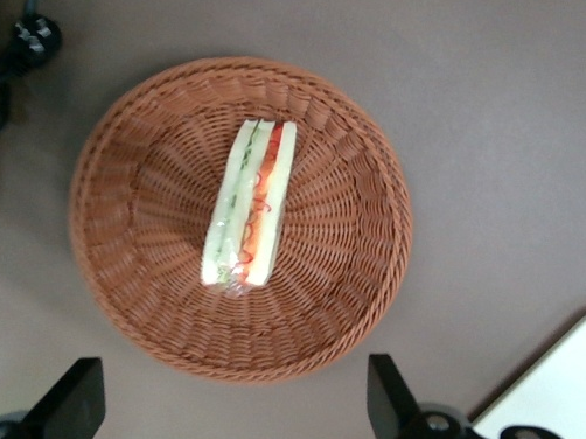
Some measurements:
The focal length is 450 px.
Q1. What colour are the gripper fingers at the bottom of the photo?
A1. The gripper fingers are black.

Q2. Quick one: depth of the sandwich near column 250, row 201? Measure in inches. Leave out the unit.
A2. 13.6

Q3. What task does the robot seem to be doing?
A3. It seems to be picking up a sandwich or putting it down in a basket.

Q4. The sandwich near column 250, row 201 from the round reddish-brown basket near column 139, row 313, distance? Measure in inches. Leave out the unit.
A4. 6.9

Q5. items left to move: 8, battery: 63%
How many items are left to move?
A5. There are 8 items left to move.

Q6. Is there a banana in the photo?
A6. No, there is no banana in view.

